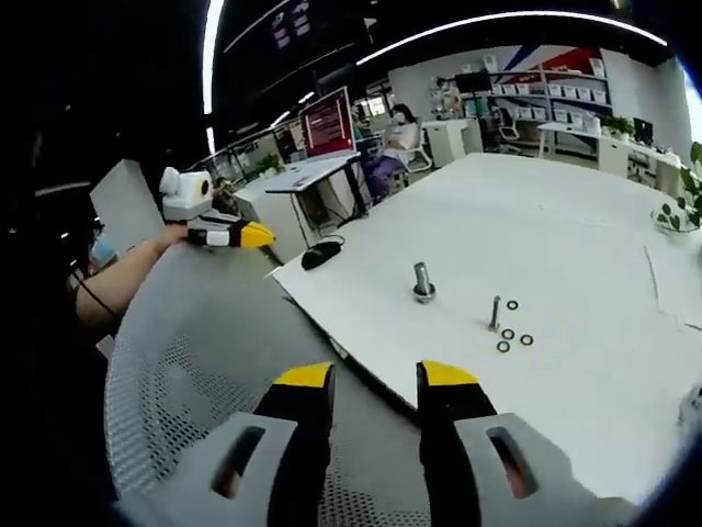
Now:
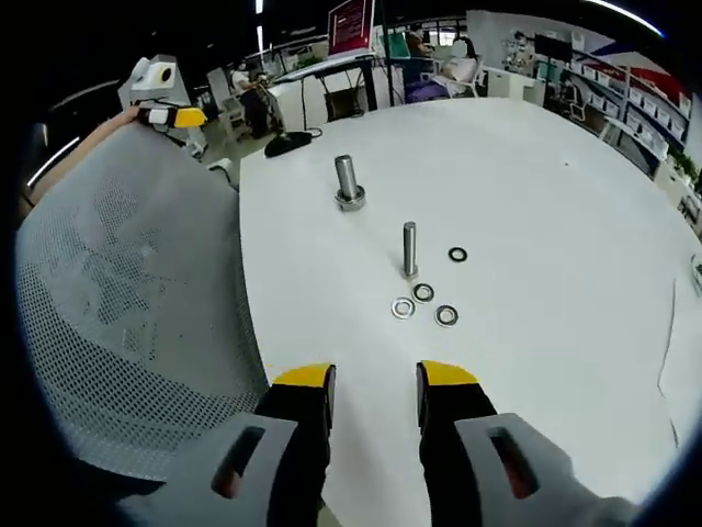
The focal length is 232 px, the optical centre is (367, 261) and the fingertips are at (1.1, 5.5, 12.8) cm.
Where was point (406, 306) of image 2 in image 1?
[504, 346]
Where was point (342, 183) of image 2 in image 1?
[420, 284]
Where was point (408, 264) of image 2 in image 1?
[494, 321]
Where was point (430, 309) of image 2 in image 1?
[516, 341]
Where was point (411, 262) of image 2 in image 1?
[496, 320]
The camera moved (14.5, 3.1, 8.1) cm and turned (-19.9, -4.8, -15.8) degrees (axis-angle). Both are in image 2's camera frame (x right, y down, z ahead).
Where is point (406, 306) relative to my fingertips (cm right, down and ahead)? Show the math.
Same point in image 1: (504, 346)
Lens distortion: too large to triangulate
Depth by eye ≈ 19.1 cm
Right of the camera = (x - centre x) · depth / focal length = (406 - 367) · 19.1 / 232 = 3.2 cm
Down from the camera = (y - centre y) · depth / focal length = (306 - 261) · 19.1 / 232 = 3.7 cm
Offset = (right, down, depth) - fingertips = (3.2, 3.7, 19.1) - (1.1, 5.5, 12.8) = (2.1, -1.8, 6.3) cm
If I closed now, would that point be between the fingertips? no
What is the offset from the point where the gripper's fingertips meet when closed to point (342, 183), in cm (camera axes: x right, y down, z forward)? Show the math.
Same point in image 1: (420, 284)
Lens distortion: small
Corrected for the turn = (420, 284) rotated by (19.9, 4.8, 15.8) degrees = (445, 220)
Disparity in x = 445 - 342 = 103 px
Pixels from centre = 445 - 367 = 78 px
Depth = (focal length · move right - pixels from centre · move ahead) / disparity = (232 · 14.5 - 78 · 8.1) / 103 = (3364 - 631.8) / 103 = 2732.2 / 103 = 26.5 cm
Right of the camera ≈ -2.9 cm
Down from the camera ≈ -9.3 cm
Offset = (right, down, depth) - fingertips = (-2.9, -9.3, 26.5) - (1.1, 5.5, 12.8) = (-4.0, -14.8, 13.7) cm
If I closed now, would that point be between the fingertips? no
